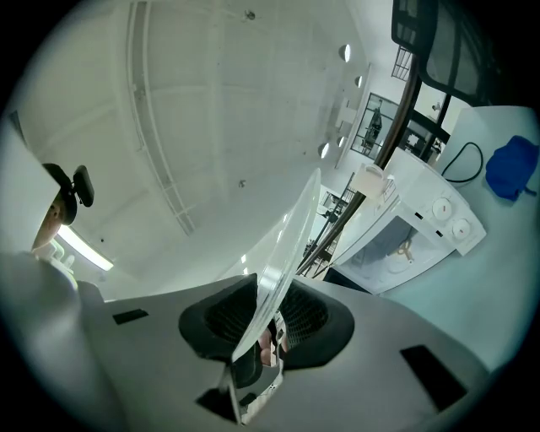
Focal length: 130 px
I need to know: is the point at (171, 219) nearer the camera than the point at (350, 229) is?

no

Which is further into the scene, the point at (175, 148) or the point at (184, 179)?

point at (184, 179)

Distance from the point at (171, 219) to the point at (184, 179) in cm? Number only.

88

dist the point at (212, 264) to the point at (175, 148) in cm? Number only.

237

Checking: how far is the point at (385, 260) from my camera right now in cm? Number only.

41

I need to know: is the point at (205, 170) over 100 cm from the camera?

yes

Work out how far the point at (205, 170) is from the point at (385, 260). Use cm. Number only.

291

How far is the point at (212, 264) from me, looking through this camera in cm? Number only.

253

